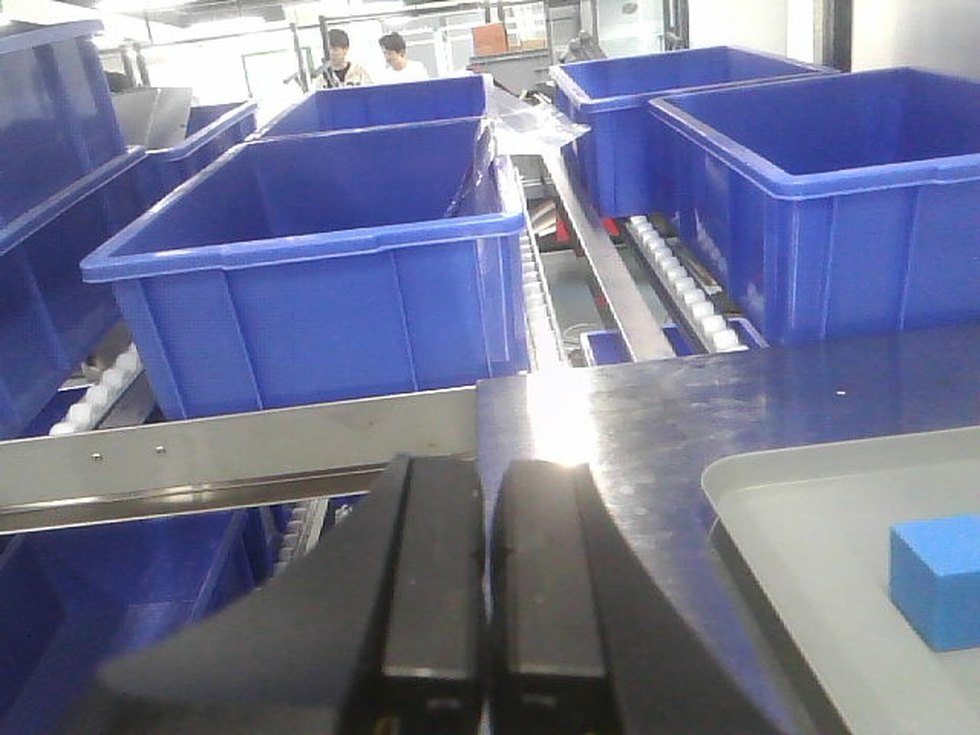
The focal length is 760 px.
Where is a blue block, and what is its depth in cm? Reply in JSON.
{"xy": [936, 561], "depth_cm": 28.9}
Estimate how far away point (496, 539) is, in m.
0.099
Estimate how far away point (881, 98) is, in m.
1.009
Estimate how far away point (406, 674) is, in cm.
7.4
